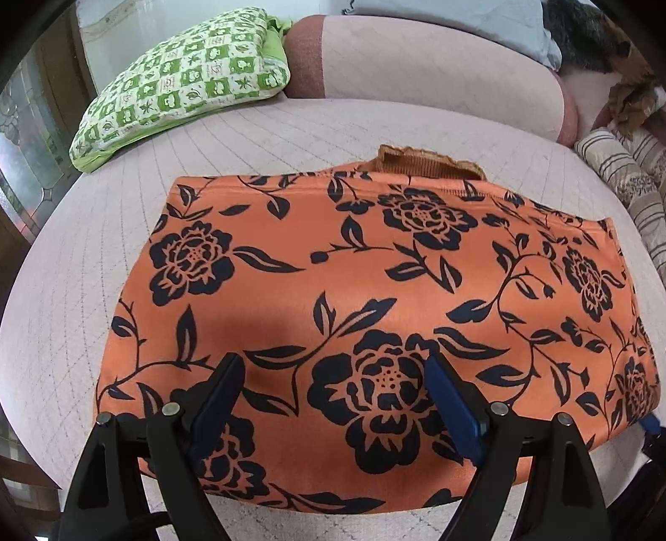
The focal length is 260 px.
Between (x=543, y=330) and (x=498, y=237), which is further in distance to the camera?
(x=498, y=237)

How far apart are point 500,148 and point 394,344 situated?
0.37 m

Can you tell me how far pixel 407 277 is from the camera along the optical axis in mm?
148

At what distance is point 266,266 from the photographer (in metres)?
0.15

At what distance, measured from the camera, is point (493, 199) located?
20.5cm

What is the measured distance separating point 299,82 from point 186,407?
587mm

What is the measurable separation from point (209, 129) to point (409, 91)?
1.300ft

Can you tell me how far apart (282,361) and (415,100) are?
0.55 m

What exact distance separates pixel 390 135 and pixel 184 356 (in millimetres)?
337

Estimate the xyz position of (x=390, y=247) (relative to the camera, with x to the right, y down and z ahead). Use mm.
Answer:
(37, -15, 163)

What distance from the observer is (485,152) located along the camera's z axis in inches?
11.45

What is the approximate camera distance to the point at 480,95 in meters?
0.41

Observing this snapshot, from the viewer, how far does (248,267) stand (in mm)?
155

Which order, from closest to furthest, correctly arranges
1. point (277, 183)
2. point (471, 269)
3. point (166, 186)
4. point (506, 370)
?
point (506, 370)
point (471, 269)
point (277, 183)
point (166, 186)

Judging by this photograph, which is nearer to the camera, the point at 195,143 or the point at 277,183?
the point at 277,183

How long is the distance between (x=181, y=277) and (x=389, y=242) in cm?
13.9

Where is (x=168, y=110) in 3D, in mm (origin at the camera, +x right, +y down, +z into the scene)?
(-302, -303, 339)

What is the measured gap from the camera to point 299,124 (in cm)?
34.2

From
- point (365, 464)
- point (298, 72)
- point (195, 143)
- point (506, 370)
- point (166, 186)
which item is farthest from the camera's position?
point (298, 72)

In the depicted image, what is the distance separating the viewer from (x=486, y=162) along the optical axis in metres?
0.27

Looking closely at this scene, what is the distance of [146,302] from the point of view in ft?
0.45

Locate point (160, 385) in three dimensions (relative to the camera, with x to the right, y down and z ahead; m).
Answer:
(-0.095, 0.061, 0.109)
